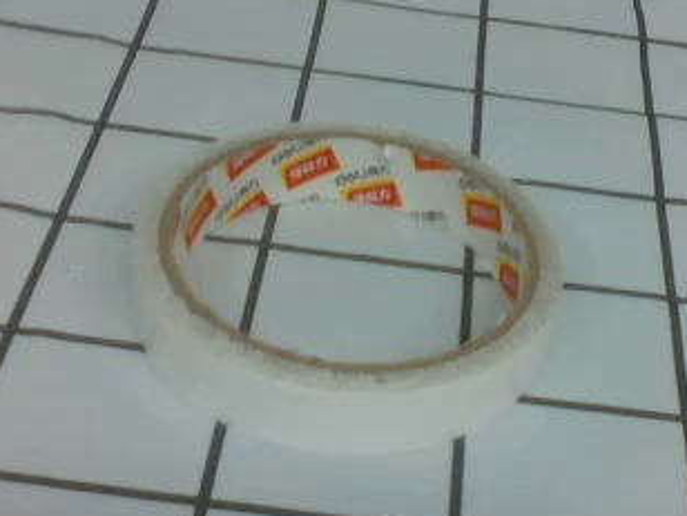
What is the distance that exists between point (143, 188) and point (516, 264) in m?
0.10

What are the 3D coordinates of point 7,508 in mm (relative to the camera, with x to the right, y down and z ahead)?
(-67, 50, 268)

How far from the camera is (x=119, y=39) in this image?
0.40 meters

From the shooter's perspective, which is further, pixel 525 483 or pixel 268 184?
pixel 268 184

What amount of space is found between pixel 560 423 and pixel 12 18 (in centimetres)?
20.8

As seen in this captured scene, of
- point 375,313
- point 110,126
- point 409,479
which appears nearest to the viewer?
point 409,479

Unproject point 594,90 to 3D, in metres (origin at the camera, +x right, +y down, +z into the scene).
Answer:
(0.076, -0.051, 0.410)

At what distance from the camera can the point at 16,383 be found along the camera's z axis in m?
0.29

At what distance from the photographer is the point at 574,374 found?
315mm

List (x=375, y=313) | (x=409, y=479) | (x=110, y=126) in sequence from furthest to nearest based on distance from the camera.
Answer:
(x=110, y=126) → (x=375, y=313) → (x=409, y=479)

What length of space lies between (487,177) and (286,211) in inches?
2.07

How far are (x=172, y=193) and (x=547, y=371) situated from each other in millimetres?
99

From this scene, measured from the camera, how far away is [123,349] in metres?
0.30

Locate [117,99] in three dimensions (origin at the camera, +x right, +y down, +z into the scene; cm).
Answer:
(-6.3, -4.4, 37.9)

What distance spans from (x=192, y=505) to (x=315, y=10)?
0.662 ft

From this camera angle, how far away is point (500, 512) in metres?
0.28

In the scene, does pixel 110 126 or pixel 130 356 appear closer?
pixel 130 356

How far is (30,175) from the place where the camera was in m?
0.35

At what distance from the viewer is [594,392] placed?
0.31m

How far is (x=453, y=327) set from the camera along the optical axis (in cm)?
32.4

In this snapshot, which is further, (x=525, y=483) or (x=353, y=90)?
(x=353, y=90)

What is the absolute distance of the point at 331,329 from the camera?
31.9cm

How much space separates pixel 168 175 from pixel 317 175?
0.04 meters
